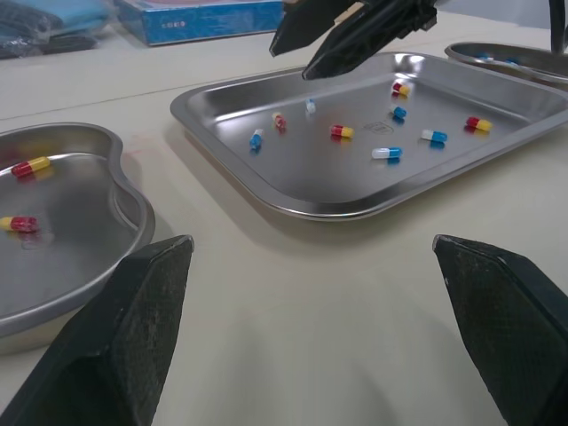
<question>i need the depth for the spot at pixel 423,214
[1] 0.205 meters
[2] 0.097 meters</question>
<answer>1</answer>
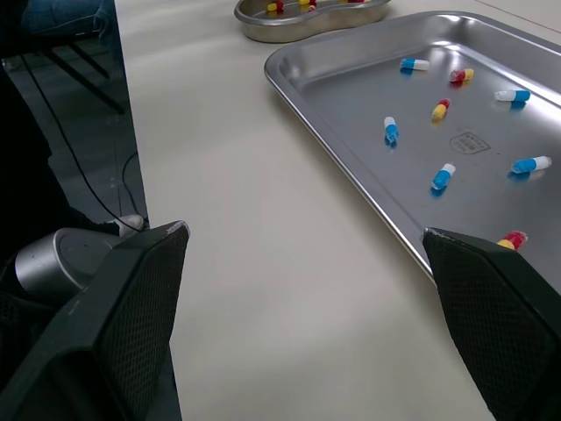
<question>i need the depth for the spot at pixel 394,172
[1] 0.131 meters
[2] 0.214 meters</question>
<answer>2</answer>
